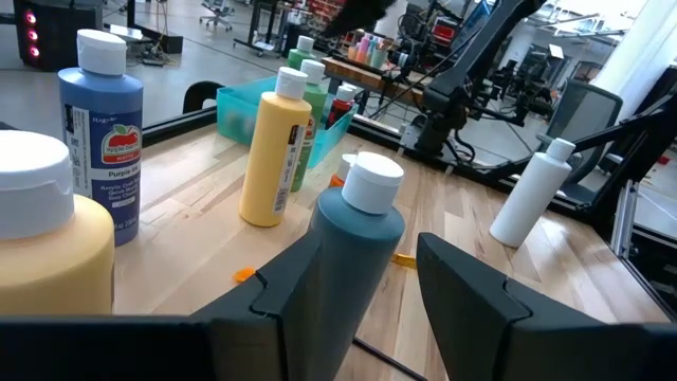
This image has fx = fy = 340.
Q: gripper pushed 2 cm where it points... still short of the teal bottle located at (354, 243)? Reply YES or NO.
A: YES.
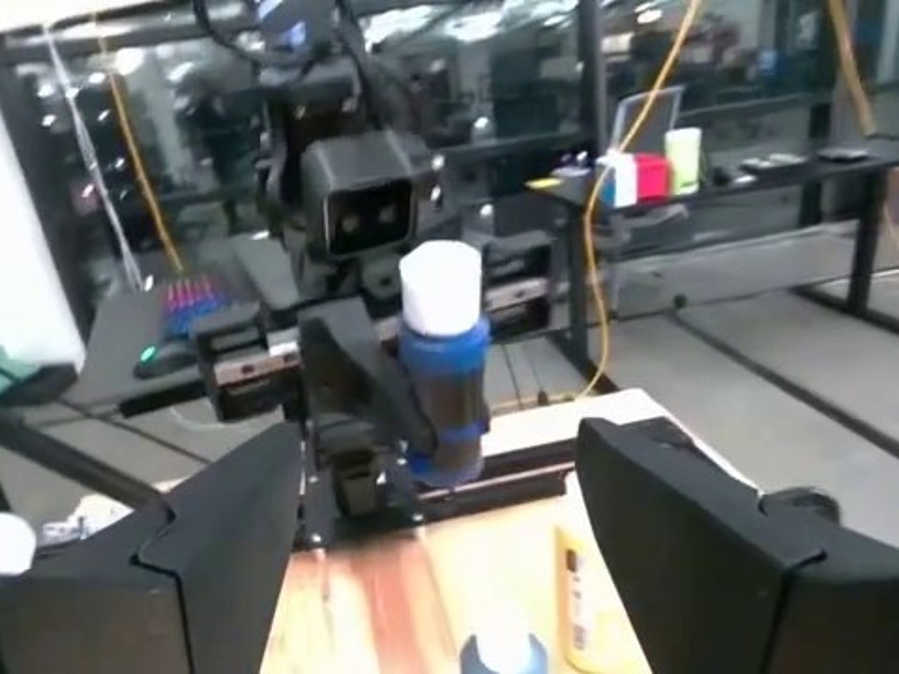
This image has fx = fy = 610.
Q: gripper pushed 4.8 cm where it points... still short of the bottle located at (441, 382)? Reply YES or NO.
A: YES.
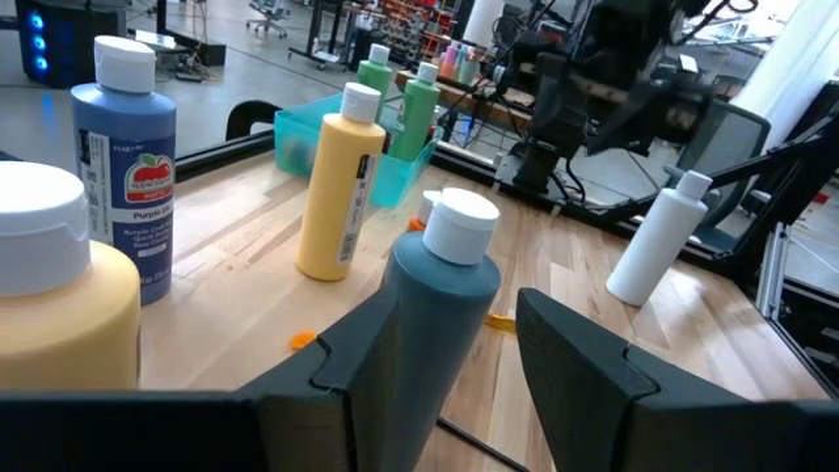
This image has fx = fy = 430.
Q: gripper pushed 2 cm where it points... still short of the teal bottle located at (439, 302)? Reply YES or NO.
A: YES.
